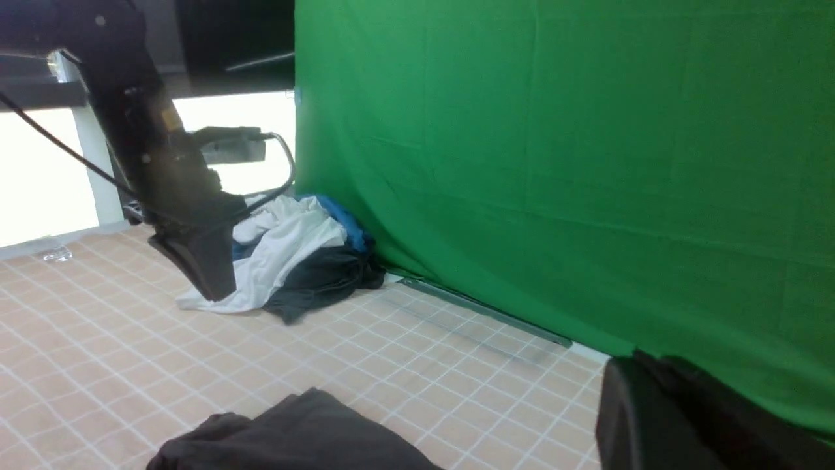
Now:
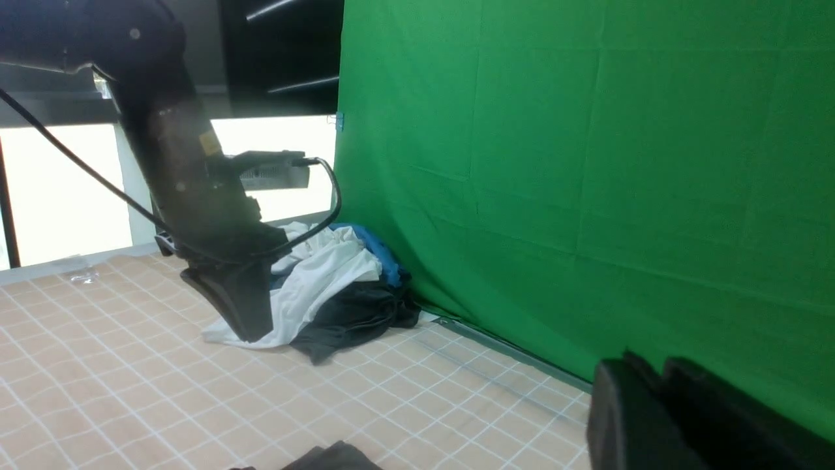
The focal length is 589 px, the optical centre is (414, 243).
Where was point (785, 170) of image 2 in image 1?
[701, 123]
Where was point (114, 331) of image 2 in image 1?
[91, 304]
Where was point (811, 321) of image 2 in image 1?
[729, 258]
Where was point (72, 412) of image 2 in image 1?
[57, 377]
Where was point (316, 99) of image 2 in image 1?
[273, 75]
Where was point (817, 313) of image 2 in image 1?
[734, 250]
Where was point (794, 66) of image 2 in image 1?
[706, 28]
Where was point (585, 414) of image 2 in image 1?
[536, 355]
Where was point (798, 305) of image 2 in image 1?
[717, 244]
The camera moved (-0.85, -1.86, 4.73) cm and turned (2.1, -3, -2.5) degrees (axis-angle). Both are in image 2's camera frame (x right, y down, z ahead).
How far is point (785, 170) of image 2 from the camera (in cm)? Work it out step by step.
Same point in image 1: (701, 123)
Lens distortion: small
With the camera's turn undone = (701, 123) rotated by (-2.1, 3, 2.5) degrees = (743, 156)
Shift in x = 743 - 785 = -42 px
Pixels from centre = 743 - 414 = 329 px
Depth = (focal length * move right - pixels from centre * move ahead) / shift = (589 * (-0.85) - 329 * 4.73) / (-42) = (-500.65 - 1556.17) / (-42) = -2056.82 / (-42) = 49.0 cm
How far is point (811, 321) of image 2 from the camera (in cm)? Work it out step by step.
Same point in image 1: (729, 258)
Lens distortion: small
With the camera's turn undone = (729, 258) rotated by (-2.1, 3, 2.5) degrees = (769, 295)
Shift in x = 769 - 811 = -42 px
Pixels from centre = 769 - 414 = 355 px
Depth = (focal length * move right - pixels from centre * move ahead) / shift = (589 * (-0.85) - 355 * 4.73) / (-42) = (-500.65 - 1679.15) / (-42) = -2179.8 / (-42) = 51.9 cm
